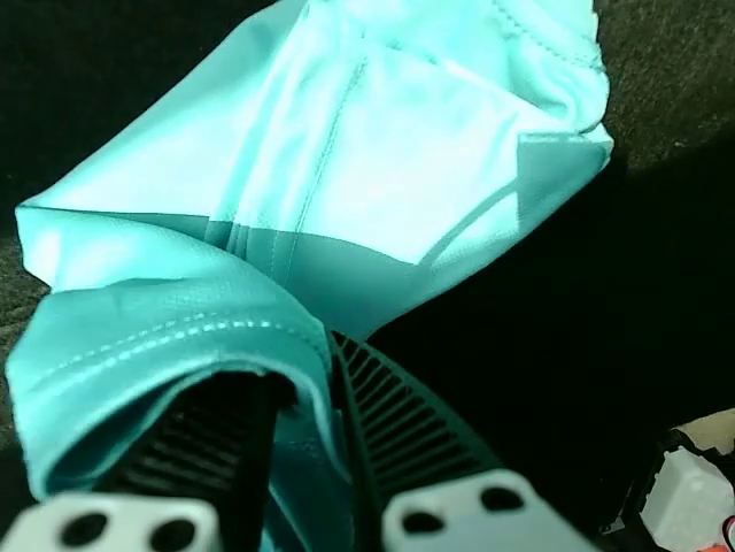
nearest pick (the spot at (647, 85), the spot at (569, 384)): The spot at (647, 85).
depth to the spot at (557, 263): 0.205 metres.
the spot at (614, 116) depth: 0.184 metres.
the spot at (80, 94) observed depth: 0.179 metres.
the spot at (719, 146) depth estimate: 0.186 metres.
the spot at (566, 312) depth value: 0.213 metres.
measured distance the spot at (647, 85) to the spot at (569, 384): 0.123 metres.
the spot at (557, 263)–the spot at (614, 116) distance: 0.057 metres.
